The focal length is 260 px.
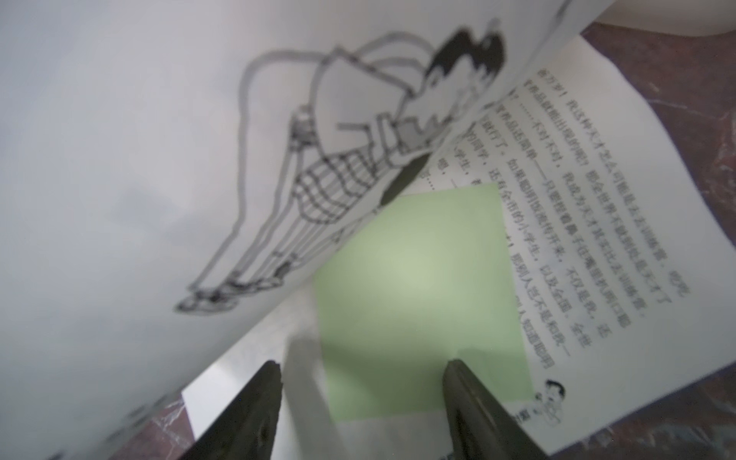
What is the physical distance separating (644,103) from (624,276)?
6.6cm

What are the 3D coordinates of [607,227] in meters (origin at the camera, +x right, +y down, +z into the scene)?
(0.092, 0.001, 0.097)

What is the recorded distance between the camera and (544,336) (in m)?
0.095

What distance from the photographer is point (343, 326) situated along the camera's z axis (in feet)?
0.334

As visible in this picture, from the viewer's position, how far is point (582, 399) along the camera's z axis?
9.3 cm

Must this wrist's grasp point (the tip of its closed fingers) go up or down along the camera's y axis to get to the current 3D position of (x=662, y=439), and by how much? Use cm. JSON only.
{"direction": "down", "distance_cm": 2.2}

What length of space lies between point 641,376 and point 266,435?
13.2 cm

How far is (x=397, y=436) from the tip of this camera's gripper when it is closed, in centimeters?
2.8

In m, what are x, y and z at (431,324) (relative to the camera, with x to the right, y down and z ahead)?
(0.027, 0.035, 0.099)

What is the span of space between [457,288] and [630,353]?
0.064m

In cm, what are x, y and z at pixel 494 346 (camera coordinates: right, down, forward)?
(5.0, 4.2, 9.6)

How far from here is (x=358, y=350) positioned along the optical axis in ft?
0.329

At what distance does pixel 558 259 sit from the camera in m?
0.097

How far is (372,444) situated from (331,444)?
0.052 feet

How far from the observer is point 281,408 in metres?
0.101

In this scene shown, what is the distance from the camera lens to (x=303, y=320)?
0.340 feet

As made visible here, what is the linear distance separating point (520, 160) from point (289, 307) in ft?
0.349

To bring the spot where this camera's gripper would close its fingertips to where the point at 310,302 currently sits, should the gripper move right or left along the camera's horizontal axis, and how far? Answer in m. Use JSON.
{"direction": "left", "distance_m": 0.021}

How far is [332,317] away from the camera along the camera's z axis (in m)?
0.102

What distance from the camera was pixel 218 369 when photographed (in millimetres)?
105

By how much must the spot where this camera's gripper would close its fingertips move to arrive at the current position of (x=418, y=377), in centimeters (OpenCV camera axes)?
(2.1, 0.3, 0.3)
